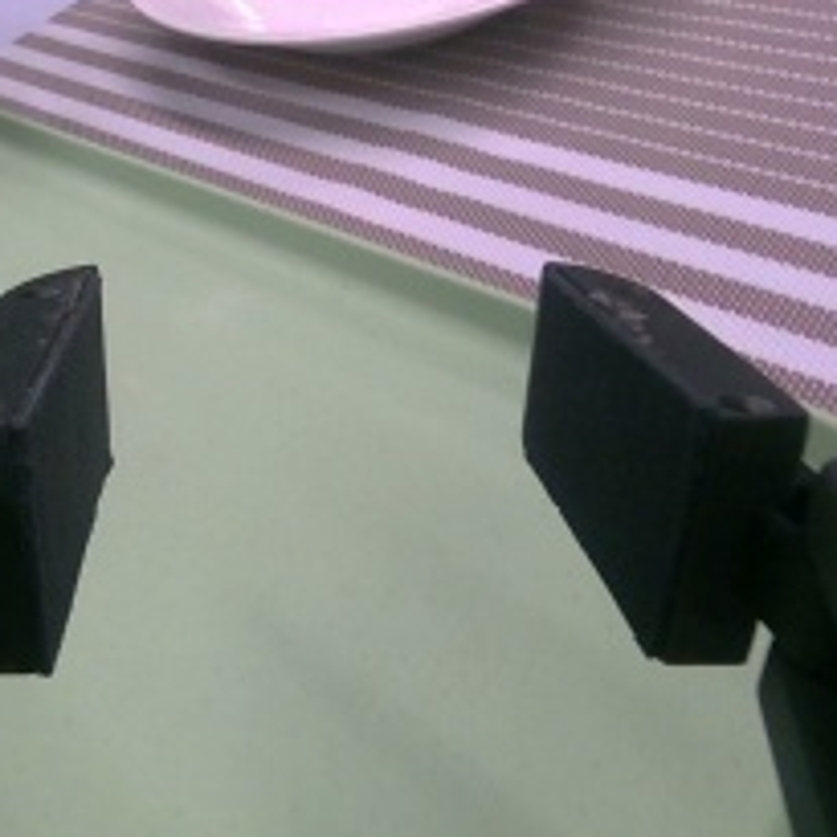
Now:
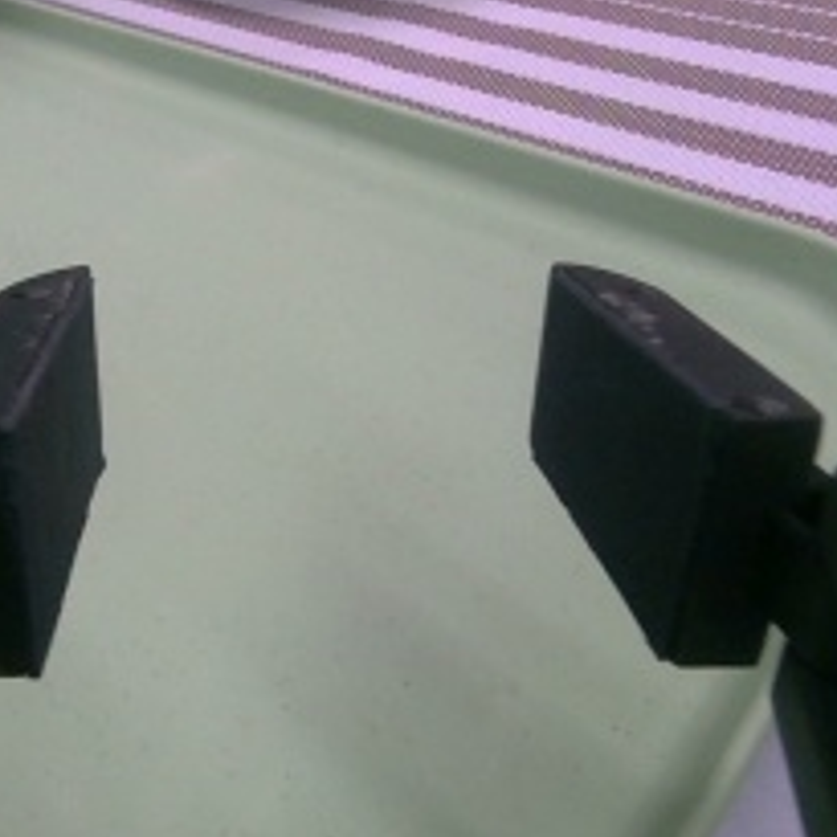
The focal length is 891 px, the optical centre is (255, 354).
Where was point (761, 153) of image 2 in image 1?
[761, 307]
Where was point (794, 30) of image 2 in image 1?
[788, 173]
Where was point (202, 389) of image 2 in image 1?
[212, 555]
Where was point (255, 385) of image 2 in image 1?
[265, 552]
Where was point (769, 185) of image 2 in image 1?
[770, 343]
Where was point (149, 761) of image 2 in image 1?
out of view
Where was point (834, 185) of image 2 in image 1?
[835, 345]
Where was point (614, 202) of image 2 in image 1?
hidden
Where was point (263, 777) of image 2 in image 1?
out of view
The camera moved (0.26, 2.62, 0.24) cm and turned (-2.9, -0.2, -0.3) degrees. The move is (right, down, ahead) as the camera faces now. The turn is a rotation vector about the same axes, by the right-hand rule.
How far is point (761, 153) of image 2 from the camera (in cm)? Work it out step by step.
Same point in image 1: (761, 307)
Lens distortion: small
Corrected for the turn = (761, 307) rotated by (2.9, 0.2, 0.3) degrees = (767, 264)
Parallax in y = 264 - 153 = 111 px
Pixels from centre = 264 - 354 = -90 px
Depth = (focal length · move down - pixels from centre · move ahead) / parallax = (891 · 2.62 - (-90) · 0.24) / 111 = (2334.42 - (-21.6)) / 111 = 2356.02 / 111 = 21.2 cm
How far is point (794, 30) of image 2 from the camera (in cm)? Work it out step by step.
Same point in image 1: (788, 173)
Lens distortion: small
Corrected for the turn = (788, 173) rotated by (2.9, 0.2, 0.3) degrees = (800, 128)
Parallax in y = 128 - 30 = 98 px
Pixels from centre = 128 - 354 = -226 px
Depth = (focal length · move down - pixels from centre · move ahead) / parallax = (891 · 2.62 - (-226) · 0.24) / 98 = (2334.42 - (-54.24)) / 98 = 2388.66 / 98 = 24.4 cm
